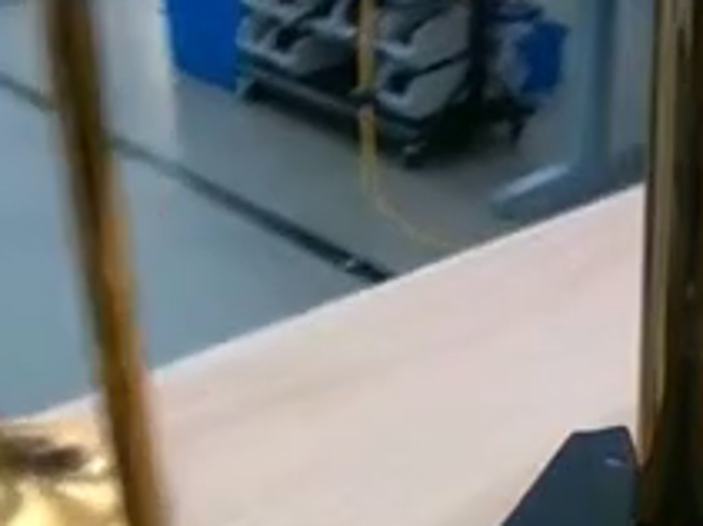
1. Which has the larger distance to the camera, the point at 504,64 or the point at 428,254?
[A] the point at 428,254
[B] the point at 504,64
[B]
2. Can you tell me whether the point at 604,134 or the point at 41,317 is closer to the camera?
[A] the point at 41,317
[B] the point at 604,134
[A]
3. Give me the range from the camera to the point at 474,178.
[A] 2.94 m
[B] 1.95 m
[A]
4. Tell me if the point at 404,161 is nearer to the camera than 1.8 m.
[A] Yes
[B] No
[B]
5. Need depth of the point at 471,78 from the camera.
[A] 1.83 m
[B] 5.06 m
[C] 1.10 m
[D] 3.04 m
[D]
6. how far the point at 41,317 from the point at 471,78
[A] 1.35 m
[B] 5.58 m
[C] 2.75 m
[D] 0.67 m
[A]
